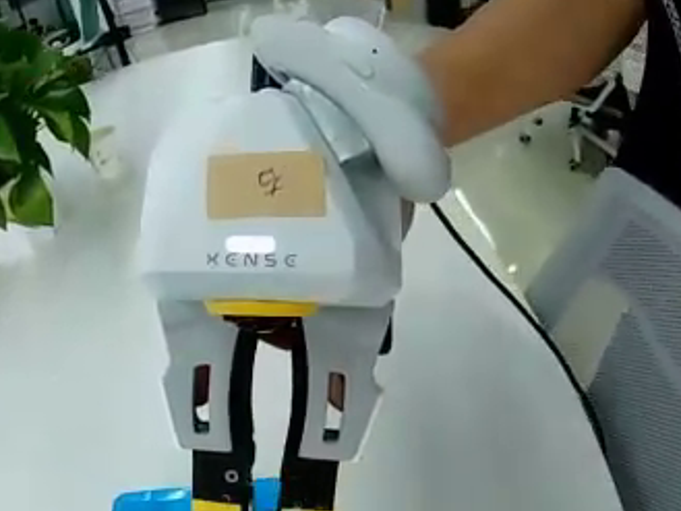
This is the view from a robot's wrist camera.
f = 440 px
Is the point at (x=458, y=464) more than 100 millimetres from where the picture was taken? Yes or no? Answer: yes
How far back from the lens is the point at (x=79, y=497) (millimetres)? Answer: 266
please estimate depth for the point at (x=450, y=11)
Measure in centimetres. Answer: 446.8
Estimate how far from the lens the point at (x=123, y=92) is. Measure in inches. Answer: 44.5
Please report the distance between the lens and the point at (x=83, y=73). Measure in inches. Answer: 18.8
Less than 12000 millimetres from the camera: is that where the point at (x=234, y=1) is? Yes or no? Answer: yes
